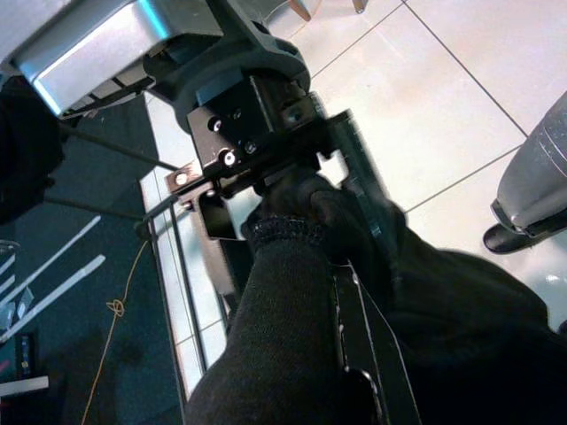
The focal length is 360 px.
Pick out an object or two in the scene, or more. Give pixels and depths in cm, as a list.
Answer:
- bunched black garment (292,337): 7.1 cm

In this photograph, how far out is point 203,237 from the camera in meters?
0.16

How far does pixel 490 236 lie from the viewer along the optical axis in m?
0.81

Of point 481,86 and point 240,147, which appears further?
point 481,86

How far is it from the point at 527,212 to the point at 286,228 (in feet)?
1.46

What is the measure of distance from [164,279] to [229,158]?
1.23 m

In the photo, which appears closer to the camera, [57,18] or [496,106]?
[57,18]

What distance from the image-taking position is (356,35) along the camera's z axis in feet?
3.59

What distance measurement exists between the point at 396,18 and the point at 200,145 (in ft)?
3.62

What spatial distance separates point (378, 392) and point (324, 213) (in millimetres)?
64

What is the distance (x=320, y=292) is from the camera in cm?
8.2

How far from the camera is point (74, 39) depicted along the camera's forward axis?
0.303 feet

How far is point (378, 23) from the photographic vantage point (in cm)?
106.9

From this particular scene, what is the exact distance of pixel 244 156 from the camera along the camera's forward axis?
0.15 m

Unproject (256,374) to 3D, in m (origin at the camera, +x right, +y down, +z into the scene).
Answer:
(-0.006, 0.030, 0.066)

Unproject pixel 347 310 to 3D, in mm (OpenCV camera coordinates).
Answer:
(14, 22, 80)

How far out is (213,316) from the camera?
1.12 metres
